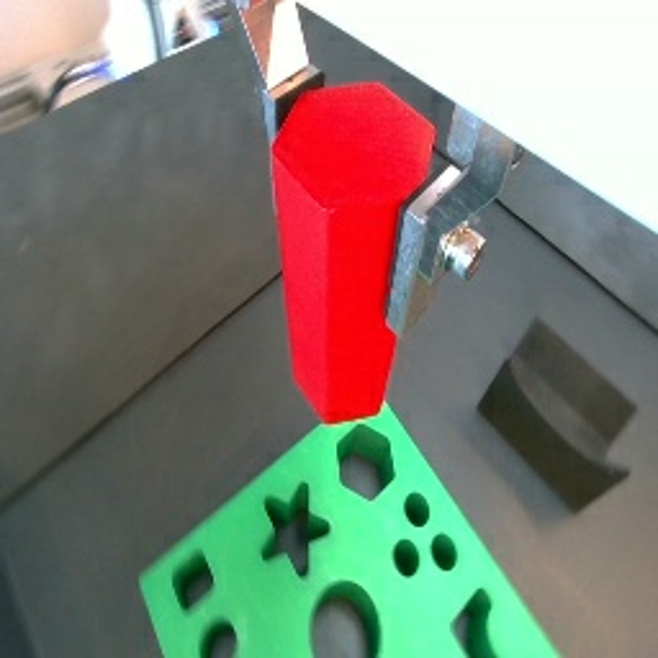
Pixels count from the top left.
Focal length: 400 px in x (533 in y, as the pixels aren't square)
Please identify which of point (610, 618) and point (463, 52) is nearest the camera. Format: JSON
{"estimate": "point (463, 52)"}
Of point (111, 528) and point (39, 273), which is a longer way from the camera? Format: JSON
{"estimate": "point (39, 273)"}
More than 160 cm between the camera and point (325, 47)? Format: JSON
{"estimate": false}
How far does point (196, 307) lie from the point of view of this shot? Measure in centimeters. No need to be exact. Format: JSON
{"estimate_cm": 47}
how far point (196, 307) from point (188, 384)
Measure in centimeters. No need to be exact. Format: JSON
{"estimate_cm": 8}
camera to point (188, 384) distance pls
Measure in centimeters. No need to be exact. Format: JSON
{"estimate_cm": 43}
